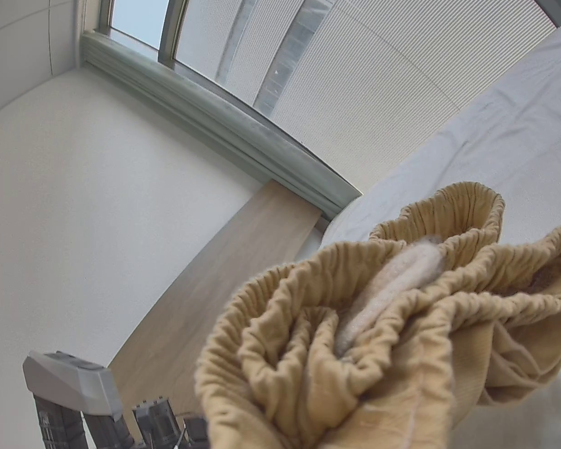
The surface at (367, 216) to the surface at (309, 127), how far? Reply in plain English. -> Measured in 3D, the distance from the surface at (367, 216) to the surface at (309, 127) is 71.0 cm.
The surface at (390, 134) — depth? Reply in plain English. -> Seen from the camera, the surface at (390, 134) lies at a depth of 111.6 cm.
What's the distance from my viewpoint to the surface at (490, 128)? Reply in plain English. -> The scene depth at the surface at (490, 128) is 46.4 cm.
Please compare the surface at (309, 127) and the surface at (478, 130) and say which is nearer to the camera. Reply in plain English. -> Of the surface at (309, 127) and the surface at (478, 130), nearest the camera position is the surface at (478, 130).
Is the surface at (120, 204) in excess of 60 cm from the lens? Reply YES or NO. -> YES
The surface at (367, 216): less than 200 cm from camera? Reply YES or NO. -> YES
The surface at (390, 134) to the surface at (478, 130), how far? Reply in plain English. -> The segment joining the surface at (390, 134) and the surface at (478, 130) has a length of 62.5 cm.
Can you tell how far the surface at (176, 170) is from the camera? Reply in plain English. -> As far as I can tell, the surface at (176, 170) is 136.8 cm from the camera.
